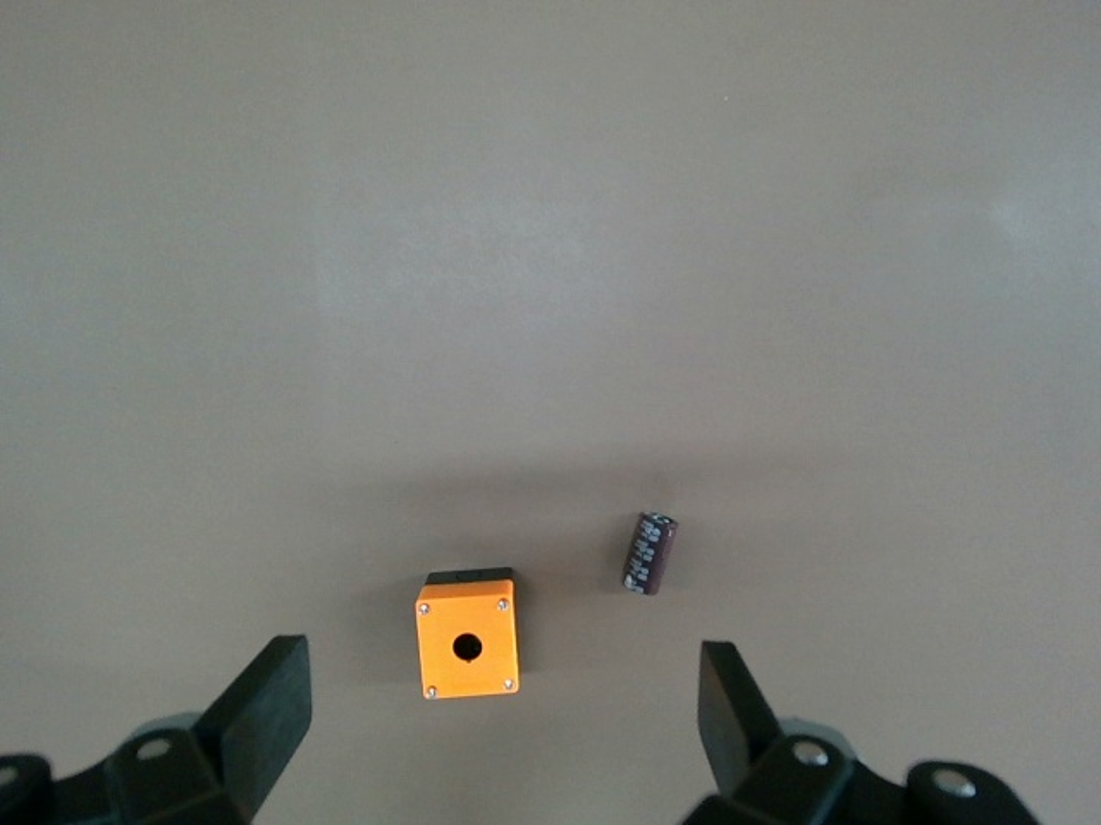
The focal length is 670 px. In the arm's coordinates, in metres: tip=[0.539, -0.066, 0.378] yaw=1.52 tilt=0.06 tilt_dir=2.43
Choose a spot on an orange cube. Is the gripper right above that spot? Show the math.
Orange cube: pixel (467, 638)
Spot straight below the gripper: (521, 454)
Offset right in the picture ~ -0.043 m
Offset up in the picture ~ -0.134 m
Picture right, in the arm's axes = (cos(yaw), sin(yaw)) = (cos(1.52), sin(1.52)) = (0.051, 0.999)
Picture up, in the arm's axes = (-sin(yaw), cos(yaw)) = (-0.999, 0.051)
Move = offset right * picture right + offset up * picture up = -0.043 * (0.051, 0.999) + (-0.134) * (-0.999, 0.051) = (0.132, -0.050) m
New position = tip + move = (0.539, -0.066) + (0.132, -0.050) = (0.671, -0.116) m
Length of the move = sqrt(0.132**2 + (-0.050)**2) = 0.141 m
Lined up (within 0.02 m)? 0.141 >= 0.02, so no
